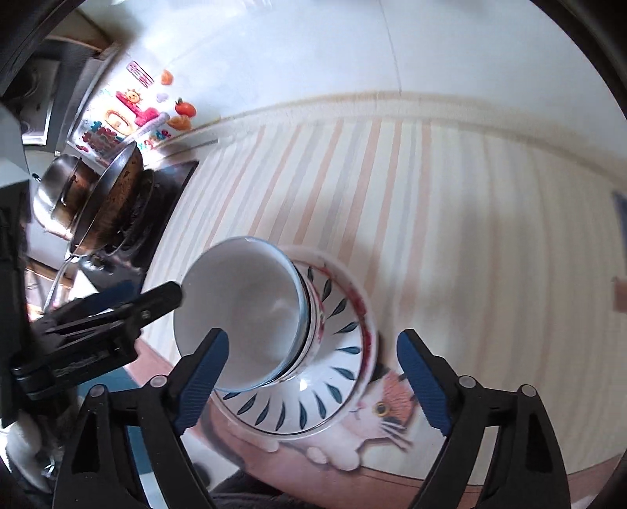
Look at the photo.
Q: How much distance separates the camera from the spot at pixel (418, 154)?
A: 11.4 in
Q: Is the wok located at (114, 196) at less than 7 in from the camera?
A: No
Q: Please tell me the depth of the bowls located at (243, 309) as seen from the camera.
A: 8.7 in
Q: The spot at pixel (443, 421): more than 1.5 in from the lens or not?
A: Yes
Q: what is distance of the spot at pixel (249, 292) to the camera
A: 8.7 in
